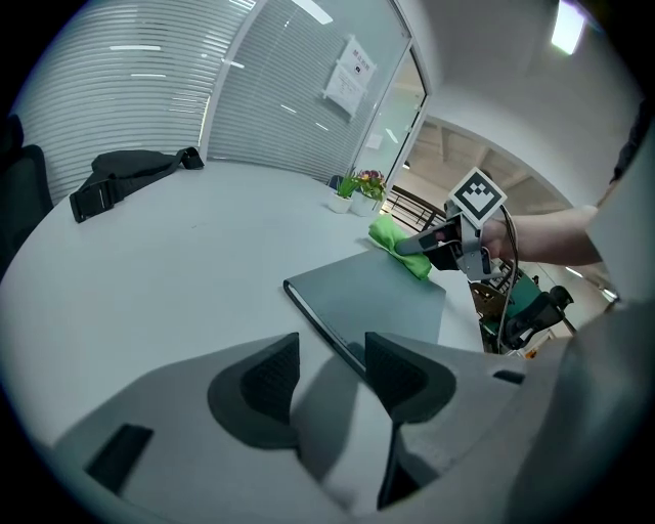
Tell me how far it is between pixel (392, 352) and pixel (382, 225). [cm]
24.5cm
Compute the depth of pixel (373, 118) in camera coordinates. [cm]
98.2cm
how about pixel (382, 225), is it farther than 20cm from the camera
yes
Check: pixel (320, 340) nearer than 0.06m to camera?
no
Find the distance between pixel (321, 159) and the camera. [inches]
37.7in
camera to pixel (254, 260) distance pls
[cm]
15.9cm
